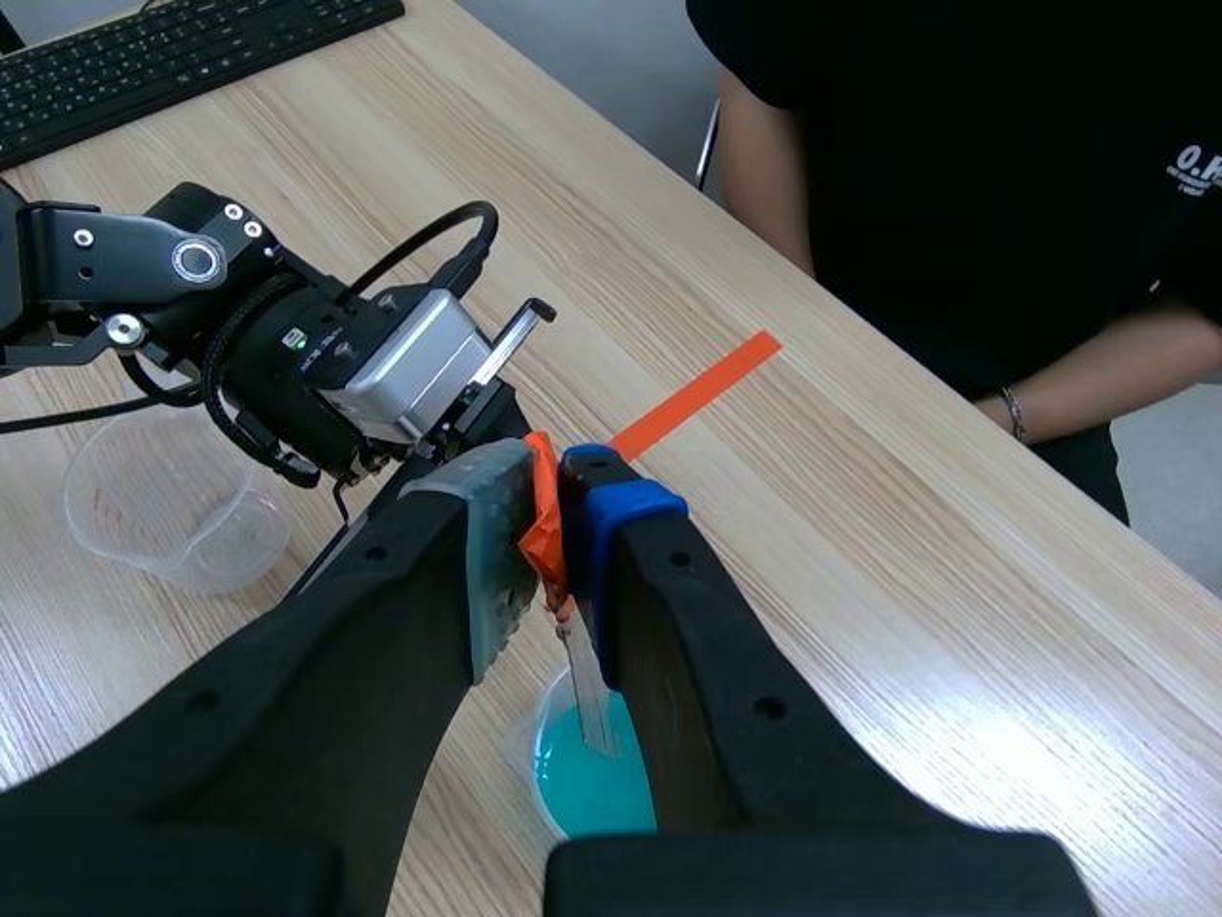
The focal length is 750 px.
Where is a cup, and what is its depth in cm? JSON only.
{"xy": [163, 501], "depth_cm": 45.7}
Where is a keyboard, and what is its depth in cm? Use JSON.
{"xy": [86, 85], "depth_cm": 62.7}
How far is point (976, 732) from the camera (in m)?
0.41
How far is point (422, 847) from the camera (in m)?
0.37
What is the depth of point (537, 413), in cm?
49.7
